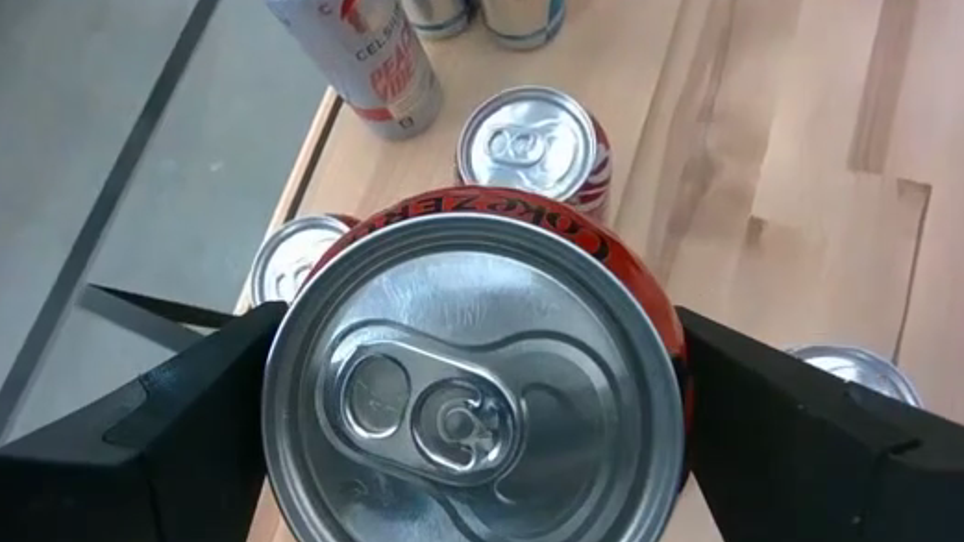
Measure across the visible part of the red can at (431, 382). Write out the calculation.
Actual span: about 5.2 cm
Opposite edges: (265, 382), (678, 382)
Apparent span = 678 - 265 = 413 px
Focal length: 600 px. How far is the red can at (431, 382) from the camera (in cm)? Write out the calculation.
Distance = focal length * actual span / apparent span = 600 * 5.2 / 413 = 7.6 cm
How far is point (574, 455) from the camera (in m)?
0.07
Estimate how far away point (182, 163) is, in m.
1.59
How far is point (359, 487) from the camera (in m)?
0.08
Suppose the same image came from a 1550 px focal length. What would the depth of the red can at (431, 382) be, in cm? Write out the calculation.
Distance = focal length * actual span / apparent span = 1550 * 5.2 / 413 = 19.5 cm
